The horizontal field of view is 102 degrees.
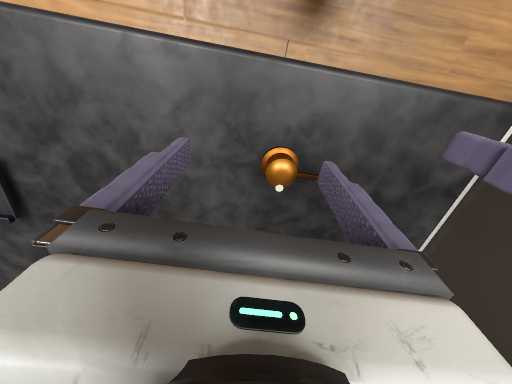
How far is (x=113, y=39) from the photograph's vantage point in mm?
277

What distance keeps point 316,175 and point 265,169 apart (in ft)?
0.260

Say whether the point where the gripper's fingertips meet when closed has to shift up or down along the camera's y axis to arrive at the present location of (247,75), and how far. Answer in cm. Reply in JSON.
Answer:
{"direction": "up", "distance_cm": 13.4}

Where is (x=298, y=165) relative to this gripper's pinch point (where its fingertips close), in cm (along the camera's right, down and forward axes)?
(6.9, -1.3, 13.6)

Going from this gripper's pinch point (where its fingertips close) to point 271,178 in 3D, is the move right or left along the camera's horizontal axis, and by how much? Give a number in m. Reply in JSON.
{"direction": "right", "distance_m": 0.023}

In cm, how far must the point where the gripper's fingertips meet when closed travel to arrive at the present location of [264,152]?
15.0

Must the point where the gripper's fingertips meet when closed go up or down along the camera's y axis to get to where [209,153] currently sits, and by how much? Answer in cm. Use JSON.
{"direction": "up", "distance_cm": 3.5}

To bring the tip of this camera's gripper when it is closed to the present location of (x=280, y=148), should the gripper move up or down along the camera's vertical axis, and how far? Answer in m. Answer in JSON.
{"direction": "up", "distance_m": 0.038}

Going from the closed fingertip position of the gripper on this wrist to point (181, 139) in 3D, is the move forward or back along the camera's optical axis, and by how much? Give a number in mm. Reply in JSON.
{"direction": "back", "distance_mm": 19}

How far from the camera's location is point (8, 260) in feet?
1.591

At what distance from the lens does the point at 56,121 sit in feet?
1.082

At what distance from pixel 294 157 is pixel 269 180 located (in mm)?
57

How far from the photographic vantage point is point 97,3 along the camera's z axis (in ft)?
2.811

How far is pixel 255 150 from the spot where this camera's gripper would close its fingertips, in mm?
149

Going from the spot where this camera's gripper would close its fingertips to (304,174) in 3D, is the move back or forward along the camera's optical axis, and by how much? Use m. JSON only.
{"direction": "forward", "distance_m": 0.116}

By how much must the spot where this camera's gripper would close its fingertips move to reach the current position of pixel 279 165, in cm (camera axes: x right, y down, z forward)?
(3.4, -0.8, 9.8)

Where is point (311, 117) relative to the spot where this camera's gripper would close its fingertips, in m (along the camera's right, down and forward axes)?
(0.085, -0.084, 0.117)

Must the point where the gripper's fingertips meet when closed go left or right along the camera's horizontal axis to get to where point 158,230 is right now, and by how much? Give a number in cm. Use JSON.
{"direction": "left", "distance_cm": 3.4}

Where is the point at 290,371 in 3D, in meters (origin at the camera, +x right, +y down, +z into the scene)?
(0.007, 0.034, 0.039)

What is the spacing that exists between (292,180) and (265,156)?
5.9 cm
